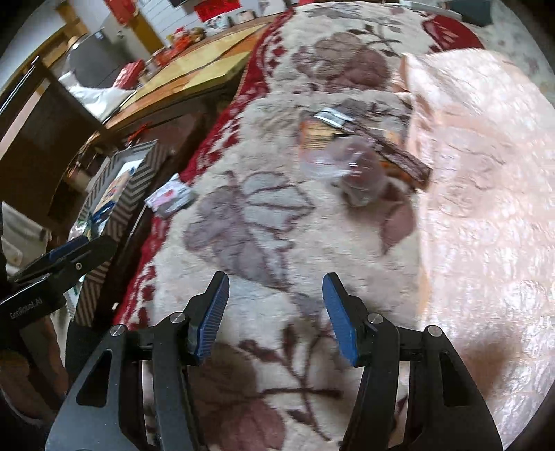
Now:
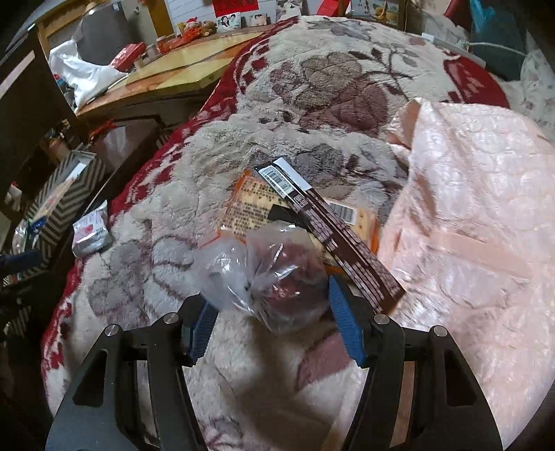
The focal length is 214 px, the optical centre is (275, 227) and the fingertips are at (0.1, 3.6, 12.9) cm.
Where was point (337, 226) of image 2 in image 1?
[377, 136]
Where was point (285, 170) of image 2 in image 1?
[333, 112]
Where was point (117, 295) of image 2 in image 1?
[218, 225]
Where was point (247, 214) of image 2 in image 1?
[317, 141]
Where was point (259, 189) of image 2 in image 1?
[318, 126]
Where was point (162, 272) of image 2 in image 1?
[257, 197]
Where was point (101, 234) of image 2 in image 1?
[184, 192]
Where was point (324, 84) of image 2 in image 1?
[335, 58]
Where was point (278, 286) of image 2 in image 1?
[356, 165]
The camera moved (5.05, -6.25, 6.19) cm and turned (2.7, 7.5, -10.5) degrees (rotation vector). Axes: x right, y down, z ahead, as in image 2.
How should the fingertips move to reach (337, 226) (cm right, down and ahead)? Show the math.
Same point in image 1: (377, 136)
Lens distortion: too large to triangulate
Depth by eye ~ 13.6 cm
Right of the camera ~ 4.1 cm
Down from the camera ~ 0.0 cm
From the fingertips = (right, down, depth) - fingertips = (4.1, 0.0, 13.6) - (0.1, 3.6, 12.9) = (4.0, -3.6, 0.7) cm
Between the fingers? no
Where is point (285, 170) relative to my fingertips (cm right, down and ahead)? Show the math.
Same point in image 1: (333, 112)
Lens distortion: too large to triangulate
Depth by eye ~ 16.2 cm
Right of the camera = (x - centre x) * depth / focal length = (285 - 275) * 16.2 / 214 = 0.8 cm
Down from the camera = (y - centre y) * depth / focal length = (170 - 227) * 16.2 / 214 = -4.3 cm
From the fingertips = (right, down, depth) - fingertips = (0.8, -4.3, 16.2) - (0.1, 3.6, 12.9) = (0.7, -7.9, 3.3) cm
Between the fingers? no
